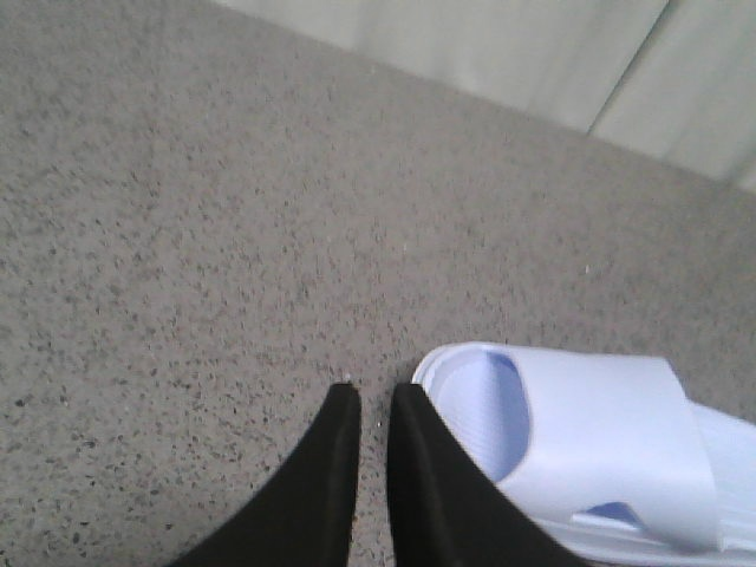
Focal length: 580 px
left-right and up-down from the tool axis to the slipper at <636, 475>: Right: 106 mm, down: 94 mm
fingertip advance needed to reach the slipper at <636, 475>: 94 mm
